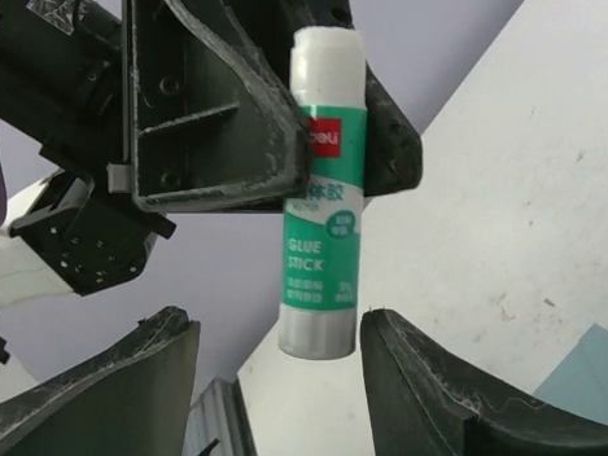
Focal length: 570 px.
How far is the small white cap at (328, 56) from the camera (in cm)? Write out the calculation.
Physical size: about 1.7 cm
Edges: (326, 104), (330, 27)
Size in the image = sqrt((330 - 326)^2 + (104 - 27)^2) = 77 px
Distance = focal length * physical size / size in the image = 570 * 1.7 / 77 = 12.6 cm
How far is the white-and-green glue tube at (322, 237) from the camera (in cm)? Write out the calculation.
Physical size: about 7.6 cm
Edges: (317, 359), (331, 28)
Size in the image = sqrt((331 - 317)^2 + (359 - 28)^2) = 331 px
Distance = focal length * physical size / size in the image = 570 * 7.6 / 331 = 13.1 cm
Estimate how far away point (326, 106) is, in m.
0.126
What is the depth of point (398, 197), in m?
0.763
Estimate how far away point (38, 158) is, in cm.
73.7
